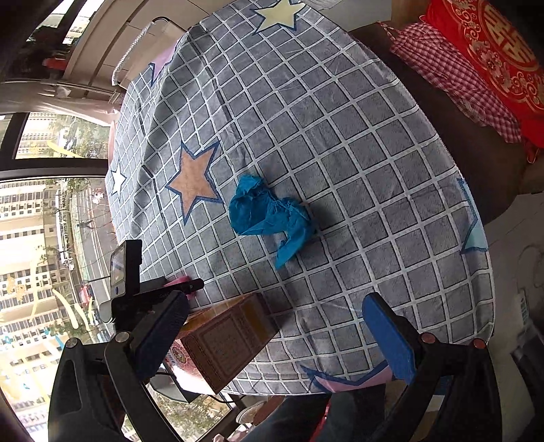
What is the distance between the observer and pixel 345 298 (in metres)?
0.248

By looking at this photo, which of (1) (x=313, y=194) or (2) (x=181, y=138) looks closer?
(1) (x=313, y=194)

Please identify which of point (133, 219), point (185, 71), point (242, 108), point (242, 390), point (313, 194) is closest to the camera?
point (313, 194)

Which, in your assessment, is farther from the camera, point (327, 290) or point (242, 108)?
point (242, 108)

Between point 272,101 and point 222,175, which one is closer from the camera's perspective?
point 272,101

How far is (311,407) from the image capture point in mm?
439

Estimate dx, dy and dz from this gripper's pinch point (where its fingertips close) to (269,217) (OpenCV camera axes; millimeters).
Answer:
(-7, -55, 127)

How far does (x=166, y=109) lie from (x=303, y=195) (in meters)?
0.342

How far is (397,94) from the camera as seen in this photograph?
0.180m

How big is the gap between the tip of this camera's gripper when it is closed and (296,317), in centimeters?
17.5

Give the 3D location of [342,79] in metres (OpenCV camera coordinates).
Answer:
(0.088, -0.198, 0.208)

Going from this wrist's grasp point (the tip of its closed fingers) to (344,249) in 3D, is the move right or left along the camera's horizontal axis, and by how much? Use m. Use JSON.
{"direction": "right", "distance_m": 0.083}

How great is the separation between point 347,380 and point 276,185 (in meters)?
0.308

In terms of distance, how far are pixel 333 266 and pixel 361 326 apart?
91 millimetres

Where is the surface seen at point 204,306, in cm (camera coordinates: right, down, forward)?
(-13.3, 14.2, 36.9)

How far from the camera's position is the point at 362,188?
224mm

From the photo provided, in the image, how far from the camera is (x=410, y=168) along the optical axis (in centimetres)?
19.3

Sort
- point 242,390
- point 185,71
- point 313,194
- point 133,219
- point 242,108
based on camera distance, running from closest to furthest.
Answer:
1. point 313,194
2. point 242,108
3. point 185,71
4. point 242,390
5. point 133,219

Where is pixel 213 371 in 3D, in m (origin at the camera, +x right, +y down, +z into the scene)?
(-0.066, 0.152, 0.187)

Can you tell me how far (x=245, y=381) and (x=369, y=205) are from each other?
0.393 m

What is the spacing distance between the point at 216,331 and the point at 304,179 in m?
0.213

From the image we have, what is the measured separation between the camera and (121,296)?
20.5 centimetres

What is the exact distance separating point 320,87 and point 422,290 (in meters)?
0.285

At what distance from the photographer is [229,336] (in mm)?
231

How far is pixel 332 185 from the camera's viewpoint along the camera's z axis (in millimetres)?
240

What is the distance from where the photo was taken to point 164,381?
43.0 centimetres

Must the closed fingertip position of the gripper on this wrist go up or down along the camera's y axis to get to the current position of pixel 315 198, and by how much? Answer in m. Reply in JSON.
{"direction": "up", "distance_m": 0.079}
